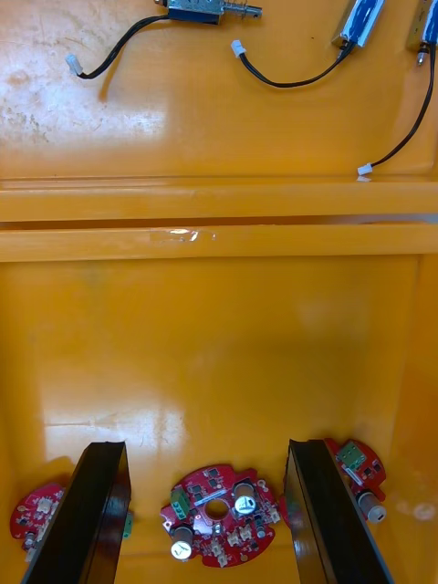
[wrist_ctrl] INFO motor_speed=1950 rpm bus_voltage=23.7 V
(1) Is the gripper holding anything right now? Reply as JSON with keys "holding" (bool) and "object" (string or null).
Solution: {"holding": false, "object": null}
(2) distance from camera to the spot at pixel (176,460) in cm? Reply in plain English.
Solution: The spot at pixel (176,460) sits about 28.0 cm away.
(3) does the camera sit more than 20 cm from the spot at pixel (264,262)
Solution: Yes
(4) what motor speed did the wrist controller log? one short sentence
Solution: The logged motor speed was 1950 rpm.
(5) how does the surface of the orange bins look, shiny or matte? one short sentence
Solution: The orange surface is shiny, with whitish glare patches and some scuffs.
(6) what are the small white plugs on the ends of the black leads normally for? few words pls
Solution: Making an electrical connection
